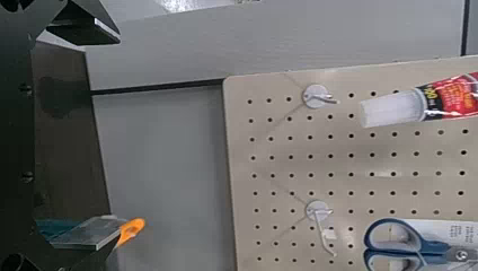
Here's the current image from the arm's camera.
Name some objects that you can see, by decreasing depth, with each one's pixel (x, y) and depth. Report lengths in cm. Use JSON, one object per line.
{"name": "white pegboard hook", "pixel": [317, 210], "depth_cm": 37.5}
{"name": "beige pegboard", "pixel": [297, 138], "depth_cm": 36.6}
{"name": "white pegboard hook", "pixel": [317, 96], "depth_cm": 34.7}
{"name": "orange plastic object", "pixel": [129, 230], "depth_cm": 27.7}
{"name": "blue handled scissors", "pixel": [417, 252], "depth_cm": 27.1}
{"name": "glue stick", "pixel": [454, 97], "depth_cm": 23.6}

